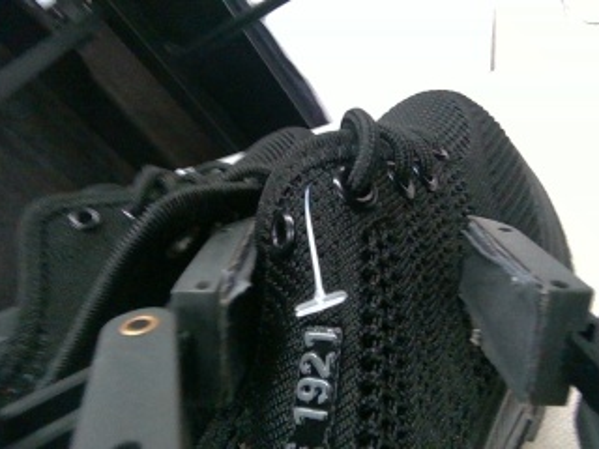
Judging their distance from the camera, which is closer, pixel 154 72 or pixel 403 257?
pixel 403 257

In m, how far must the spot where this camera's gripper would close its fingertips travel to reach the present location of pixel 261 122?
1.507

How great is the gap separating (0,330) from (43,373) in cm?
2.1

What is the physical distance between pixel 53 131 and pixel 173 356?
4.438ft

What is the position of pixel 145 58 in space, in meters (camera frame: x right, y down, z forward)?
(-0.516, -0.557, 1.397)

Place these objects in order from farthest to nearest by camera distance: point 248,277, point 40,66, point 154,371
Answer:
point 40,66 > point 248,277 > point 154,371

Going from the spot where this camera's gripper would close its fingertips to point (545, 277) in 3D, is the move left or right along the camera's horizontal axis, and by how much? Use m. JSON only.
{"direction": "right", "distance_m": 0.030}

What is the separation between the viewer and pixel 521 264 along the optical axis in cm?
8.0

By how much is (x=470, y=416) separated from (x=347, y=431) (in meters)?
0.030

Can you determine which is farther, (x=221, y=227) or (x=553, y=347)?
(x=221, y=227)

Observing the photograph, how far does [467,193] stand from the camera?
0.113m

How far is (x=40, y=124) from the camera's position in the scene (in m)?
1.177

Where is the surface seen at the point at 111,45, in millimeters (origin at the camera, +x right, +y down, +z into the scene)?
(-598, -571, 1333)

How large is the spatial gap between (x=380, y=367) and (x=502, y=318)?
0.028m

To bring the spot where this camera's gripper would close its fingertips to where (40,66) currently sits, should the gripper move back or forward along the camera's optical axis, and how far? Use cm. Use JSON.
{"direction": "forward", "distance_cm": 106.1}

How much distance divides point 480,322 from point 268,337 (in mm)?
48

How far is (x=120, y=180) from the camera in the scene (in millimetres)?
1333

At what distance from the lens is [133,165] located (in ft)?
4.506

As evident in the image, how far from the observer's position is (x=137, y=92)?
1.396 meters

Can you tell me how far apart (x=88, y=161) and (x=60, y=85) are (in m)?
0.228

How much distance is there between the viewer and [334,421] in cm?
8.5

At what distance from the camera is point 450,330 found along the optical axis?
3.77 inches

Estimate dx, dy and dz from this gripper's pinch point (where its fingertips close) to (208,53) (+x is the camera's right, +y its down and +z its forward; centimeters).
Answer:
(-32.0, -58.5, 128.1)

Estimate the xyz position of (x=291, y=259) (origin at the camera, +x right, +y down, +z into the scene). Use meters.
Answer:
(-0.002, 0.008, 0.092)

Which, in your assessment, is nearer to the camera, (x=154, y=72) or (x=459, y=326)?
(x=459, y=326)

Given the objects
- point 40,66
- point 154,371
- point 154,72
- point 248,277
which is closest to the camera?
point 154,371

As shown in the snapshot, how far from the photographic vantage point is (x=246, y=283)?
8.3 cm
